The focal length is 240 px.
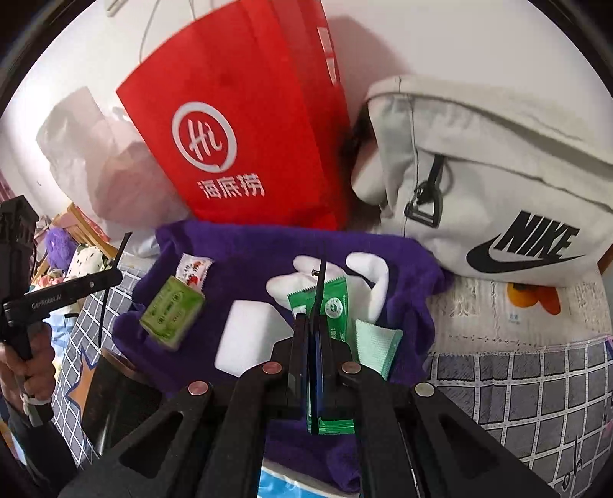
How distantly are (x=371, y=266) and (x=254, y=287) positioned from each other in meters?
0.13

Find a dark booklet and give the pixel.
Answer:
[115, 395]

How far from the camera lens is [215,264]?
29.3 centimetres

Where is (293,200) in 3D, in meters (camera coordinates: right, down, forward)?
(-0.018, -0.061, 0.232)

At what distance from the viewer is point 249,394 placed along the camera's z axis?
0.06 meters

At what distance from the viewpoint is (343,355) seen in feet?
0.29

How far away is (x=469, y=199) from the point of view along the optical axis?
0.493ft

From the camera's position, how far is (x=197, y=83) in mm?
145

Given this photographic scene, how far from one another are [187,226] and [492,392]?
41.7 centimetres

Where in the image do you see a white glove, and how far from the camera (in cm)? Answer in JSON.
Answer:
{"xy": [368, 276], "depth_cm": 21.1}

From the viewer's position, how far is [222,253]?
296 millimetres

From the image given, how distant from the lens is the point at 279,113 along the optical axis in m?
0.16

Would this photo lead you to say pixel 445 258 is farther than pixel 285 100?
Yes

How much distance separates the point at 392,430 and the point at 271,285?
187mm

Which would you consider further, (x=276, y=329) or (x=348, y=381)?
(x=276, y=329)

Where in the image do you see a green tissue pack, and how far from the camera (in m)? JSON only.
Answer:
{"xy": [172, 312], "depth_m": 0.225}

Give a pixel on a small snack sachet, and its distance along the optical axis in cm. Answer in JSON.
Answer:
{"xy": [194, 270], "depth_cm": 29.1}

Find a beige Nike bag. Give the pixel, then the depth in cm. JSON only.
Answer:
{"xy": [498, 184], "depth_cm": 12.9}

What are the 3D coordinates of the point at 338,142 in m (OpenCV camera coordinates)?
(0.027, -0.119, 0.215)

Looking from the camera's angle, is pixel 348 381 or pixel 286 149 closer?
pixel 348 381

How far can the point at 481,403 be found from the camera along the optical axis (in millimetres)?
128

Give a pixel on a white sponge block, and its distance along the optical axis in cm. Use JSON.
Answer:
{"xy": [249, 333], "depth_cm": 13.5}

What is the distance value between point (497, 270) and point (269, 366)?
0.695 feet
